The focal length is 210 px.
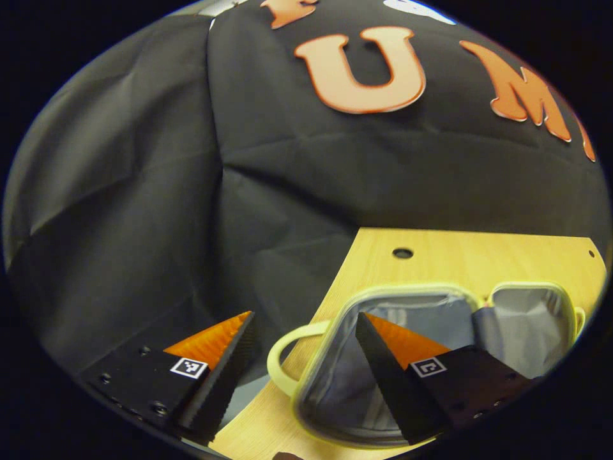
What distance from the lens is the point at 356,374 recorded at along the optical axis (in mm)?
160

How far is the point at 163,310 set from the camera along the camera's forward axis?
398 millimetres

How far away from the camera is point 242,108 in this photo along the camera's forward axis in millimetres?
464

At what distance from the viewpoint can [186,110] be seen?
16.74 inches

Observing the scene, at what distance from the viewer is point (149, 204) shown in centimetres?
39.4

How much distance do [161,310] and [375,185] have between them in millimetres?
668

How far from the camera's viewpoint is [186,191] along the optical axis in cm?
47.0

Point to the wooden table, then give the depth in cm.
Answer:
(472, 259), 31.2 cm

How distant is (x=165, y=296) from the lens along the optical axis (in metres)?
0.41

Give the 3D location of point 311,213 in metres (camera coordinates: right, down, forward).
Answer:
(0.014, -0.052, 0.575)

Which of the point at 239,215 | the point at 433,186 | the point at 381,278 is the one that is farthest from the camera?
the point at 239,215

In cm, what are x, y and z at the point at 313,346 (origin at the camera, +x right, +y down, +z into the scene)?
(0.8, 16.0, 21.0)

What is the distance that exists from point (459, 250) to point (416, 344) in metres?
0.38

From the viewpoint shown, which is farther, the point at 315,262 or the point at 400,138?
the point at 315,262

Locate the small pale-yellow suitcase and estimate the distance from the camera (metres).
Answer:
(446, 313), 0.201 metres

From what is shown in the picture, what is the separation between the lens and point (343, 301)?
0.924 ft

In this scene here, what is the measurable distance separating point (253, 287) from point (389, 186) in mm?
505

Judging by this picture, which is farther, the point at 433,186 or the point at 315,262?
the point at 315,262

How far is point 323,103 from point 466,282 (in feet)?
1.66
